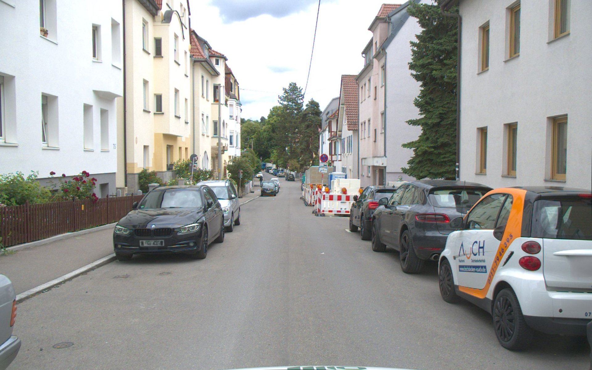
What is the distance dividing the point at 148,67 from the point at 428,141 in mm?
15908

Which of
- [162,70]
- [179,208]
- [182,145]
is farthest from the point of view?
[182,145]

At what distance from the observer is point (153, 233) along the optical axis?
951 centimetres

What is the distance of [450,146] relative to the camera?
877 inches

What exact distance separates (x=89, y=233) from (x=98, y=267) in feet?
16.4

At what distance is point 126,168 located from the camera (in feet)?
84.7

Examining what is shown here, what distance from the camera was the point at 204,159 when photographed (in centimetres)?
4371

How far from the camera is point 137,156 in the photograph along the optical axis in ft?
85.8

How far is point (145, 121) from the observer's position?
89.9 ft

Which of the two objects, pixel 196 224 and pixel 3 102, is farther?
pixel 3 102

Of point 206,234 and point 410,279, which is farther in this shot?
point 206,234

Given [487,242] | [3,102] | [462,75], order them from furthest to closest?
[462,75], [3,102], [487,242]

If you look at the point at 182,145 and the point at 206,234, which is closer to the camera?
the point at 206,234

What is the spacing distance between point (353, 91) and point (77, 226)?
3935 centimetres

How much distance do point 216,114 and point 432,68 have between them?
28.5m

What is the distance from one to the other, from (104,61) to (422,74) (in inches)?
540

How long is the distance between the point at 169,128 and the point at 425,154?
15.1 metres

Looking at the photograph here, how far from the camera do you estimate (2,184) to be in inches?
433

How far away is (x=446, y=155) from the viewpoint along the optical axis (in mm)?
22344

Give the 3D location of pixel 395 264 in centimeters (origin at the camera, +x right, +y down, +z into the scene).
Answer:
(185, 153, 970)

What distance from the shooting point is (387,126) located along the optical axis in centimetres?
3053

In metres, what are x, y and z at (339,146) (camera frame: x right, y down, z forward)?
(4.87, -4.25, 63.36)

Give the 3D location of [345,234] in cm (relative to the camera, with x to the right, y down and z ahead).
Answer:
(140, 157, 1569)
